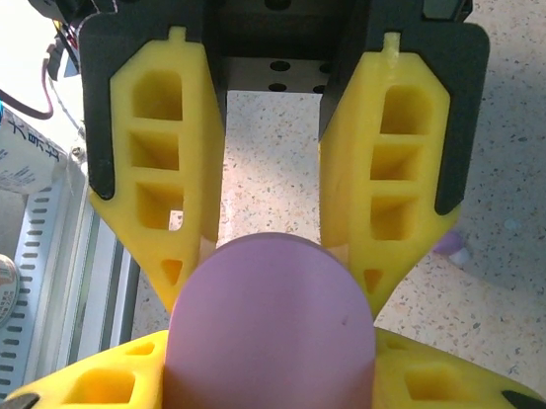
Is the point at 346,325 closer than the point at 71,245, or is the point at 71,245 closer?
the point at 346,325

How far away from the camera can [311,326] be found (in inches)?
2.77

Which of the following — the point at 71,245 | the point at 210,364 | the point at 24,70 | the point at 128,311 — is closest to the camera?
the point at 210,364

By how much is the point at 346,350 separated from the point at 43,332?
34.5 centimetres

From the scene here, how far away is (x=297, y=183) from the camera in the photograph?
1.026 ft

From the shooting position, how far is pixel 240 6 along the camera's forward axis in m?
0.10

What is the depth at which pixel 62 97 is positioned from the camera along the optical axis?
1.326 ft

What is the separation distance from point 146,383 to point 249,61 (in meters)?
0.09

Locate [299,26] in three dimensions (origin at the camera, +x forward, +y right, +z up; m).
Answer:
(0.103, 0.007, 0.048)

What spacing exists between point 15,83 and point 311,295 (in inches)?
19.56

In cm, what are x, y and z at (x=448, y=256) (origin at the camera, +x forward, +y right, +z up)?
(26.8, 12.1, -3.6)

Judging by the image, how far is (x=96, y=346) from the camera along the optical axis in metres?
0.31

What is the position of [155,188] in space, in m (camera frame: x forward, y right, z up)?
(0.086, -0.026, 0.004)

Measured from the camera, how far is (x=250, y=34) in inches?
4.22

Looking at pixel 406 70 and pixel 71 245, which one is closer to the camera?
pixel 406 70

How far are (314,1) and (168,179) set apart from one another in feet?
0.18

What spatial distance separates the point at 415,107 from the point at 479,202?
0.22m

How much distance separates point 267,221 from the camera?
309 mm

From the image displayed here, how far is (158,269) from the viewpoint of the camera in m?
0.09

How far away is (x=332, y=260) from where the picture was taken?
7.2cm

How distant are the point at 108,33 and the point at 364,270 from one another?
0.244ft

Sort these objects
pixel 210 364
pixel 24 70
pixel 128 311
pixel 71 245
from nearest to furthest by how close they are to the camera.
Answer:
pixel 210 364
pixel 128 311
pixel 71 245
pixel 24 70

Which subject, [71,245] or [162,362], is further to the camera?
[71,245]
